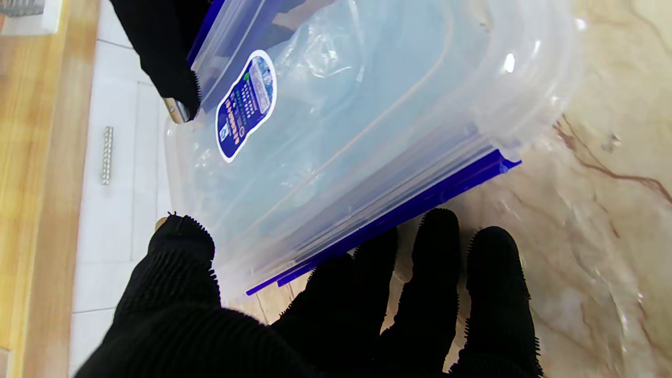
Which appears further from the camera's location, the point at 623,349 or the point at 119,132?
the point at 119,132

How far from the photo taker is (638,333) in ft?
0.29

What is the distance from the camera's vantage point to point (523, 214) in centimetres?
11.7

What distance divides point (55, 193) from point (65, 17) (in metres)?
0.24

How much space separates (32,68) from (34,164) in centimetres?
12.0

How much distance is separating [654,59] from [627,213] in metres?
0.05

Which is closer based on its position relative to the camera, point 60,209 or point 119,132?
point 60,209

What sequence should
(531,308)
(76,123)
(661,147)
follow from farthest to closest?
(76,123), (531,308), (661,147)

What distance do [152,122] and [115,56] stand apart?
103mm

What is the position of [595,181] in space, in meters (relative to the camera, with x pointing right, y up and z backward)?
(0.096, 0.006, -0.102)

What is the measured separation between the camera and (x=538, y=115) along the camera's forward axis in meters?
0.11

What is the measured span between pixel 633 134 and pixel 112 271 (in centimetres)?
42.1

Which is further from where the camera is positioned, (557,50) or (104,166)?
(104,166)

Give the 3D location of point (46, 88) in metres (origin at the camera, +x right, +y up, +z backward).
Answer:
(-0.328, 0.128, -0.327)

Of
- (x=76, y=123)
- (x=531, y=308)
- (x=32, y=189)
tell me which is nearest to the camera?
(x=531, y=308)

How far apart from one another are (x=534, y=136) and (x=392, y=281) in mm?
94

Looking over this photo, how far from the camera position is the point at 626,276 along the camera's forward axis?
9.4 cm

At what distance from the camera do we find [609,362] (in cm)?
9.4

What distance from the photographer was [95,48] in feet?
1.24

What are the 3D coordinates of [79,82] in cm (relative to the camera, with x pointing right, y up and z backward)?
(-31.2, 14.5, -35.5)

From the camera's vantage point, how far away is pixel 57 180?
0.31 metres

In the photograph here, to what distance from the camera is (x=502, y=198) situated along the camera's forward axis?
0.404 ft

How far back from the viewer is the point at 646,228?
9.1 centimetres
